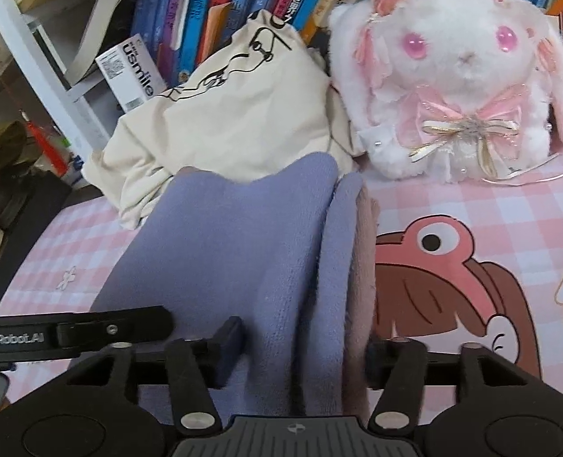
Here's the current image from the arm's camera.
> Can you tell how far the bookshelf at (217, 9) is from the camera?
about 310 millimeters
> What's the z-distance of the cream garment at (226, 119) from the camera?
about 315 millimeters
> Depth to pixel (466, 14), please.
about 146 millimeters
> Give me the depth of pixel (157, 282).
about 164 millimeters
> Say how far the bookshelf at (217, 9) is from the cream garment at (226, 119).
about 142 millimeters
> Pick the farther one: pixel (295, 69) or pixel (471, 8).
pixel (295, 69)
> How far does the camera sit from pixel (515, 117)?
about 182 millimeters
